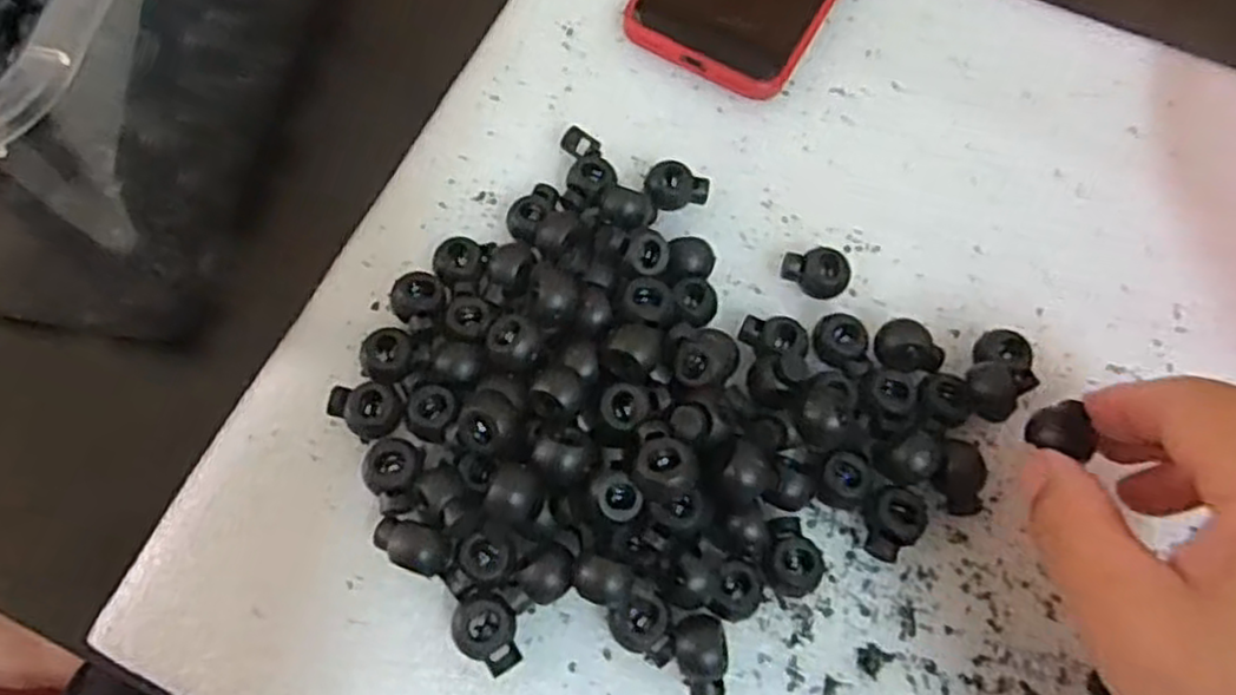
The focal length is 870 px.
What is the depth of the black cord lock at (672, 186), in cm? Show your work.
Opposite edges: (643, 185), (710, 185)
Real size ≈ 2.4 cm
Apparent size = 710 − 643 = 67 px
Depth = focal length × real size ÷ apparent size = 870 × 2.4 ÷ 67 = 31.2 cm
